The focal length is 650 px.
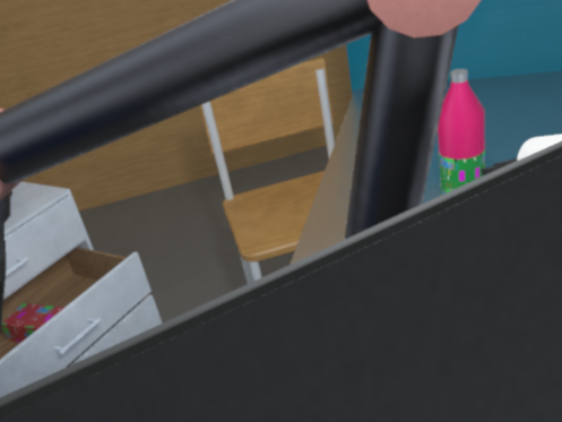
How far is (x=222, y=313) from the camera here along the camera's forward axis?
1.445 feet

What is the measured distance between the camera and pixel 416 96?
0.598m

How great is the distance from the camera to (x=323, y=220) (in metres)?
1.456

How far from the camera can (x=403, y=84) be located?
1.945 feet

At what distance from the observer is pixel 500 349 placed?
2.001 feet

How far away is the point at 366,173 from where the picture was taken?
65.3 centimetres

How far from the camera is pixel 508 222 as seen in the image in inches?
21.58

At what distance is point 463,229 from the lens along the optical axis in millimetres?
524
